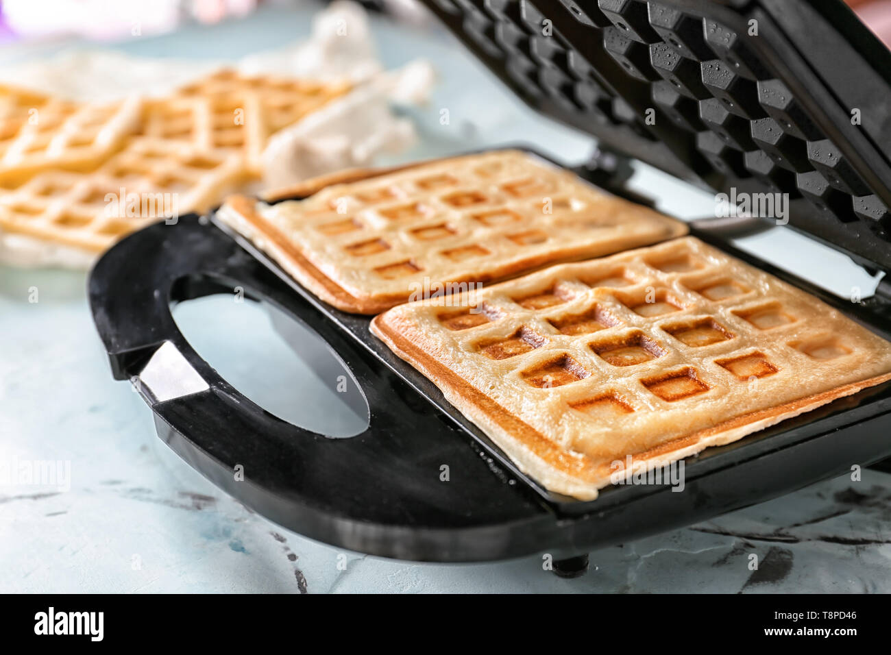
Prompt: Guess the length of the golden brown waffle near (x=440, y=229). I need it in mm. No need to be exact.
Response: 151 mm

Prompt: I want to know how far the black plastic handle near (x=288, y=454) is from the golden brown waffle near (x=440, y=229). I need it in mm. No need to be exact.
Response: 139 mm

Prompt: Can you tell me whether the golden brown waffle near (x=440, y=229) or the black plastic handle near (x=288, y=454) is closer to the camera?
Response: the black plastic handle

